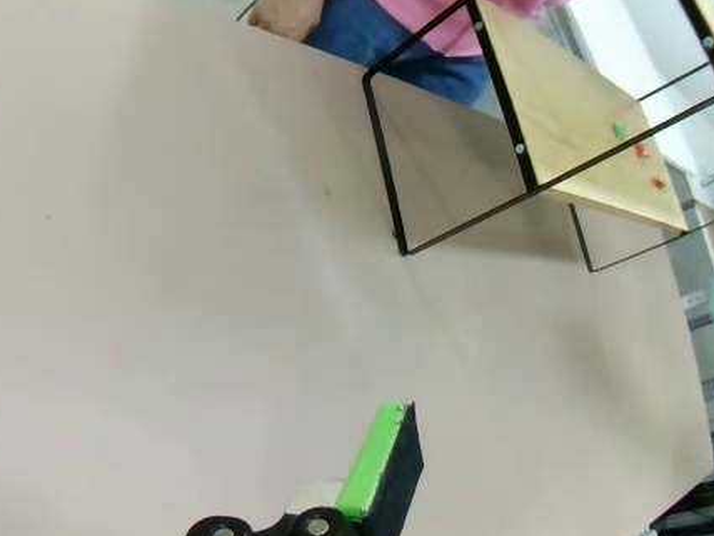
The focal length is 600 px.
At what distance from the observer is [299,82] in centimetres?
72.1

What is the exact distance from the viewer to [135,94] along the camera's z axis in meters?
0.519

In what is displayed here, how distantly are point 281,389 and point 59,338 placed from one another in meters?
0.200

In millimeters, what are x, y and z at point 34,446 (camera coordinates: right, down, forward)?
(-204, 114, 334)

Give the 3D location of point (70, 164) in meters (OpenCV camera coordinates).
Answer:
(-0.228, -0.083, 0.440)

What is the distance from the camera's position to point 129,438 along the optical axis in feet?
1.305

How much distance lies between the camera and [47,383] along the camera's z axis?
360mm

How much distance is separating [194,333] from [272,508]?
16.3 centimetres

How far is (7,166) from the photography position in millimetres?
389

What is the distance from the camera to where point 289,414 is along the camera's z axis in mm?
505

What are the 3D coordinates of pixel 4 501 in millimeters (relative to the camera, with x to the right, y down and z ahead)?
(-210, 141, 300)

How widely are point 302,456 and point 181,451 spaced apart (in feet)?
0.364

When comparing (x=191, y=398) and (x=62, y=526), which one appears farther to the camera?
(x=191, y=398)

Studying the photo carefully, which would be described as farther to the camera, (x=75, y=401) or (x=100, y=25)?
(x=100, y=25)

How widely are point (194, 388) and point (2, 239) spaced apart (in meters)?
0.193

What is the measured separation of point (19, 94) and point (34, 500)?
1.006 feet

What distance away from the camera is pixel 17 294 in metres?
0.364

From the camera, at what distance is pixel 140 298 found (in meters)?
0.458

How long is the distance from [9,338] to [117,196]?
0.167 m

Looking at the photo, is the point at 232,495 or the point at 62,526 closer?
the point at 62,526

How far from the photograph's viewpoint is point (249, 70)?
0.670 meters
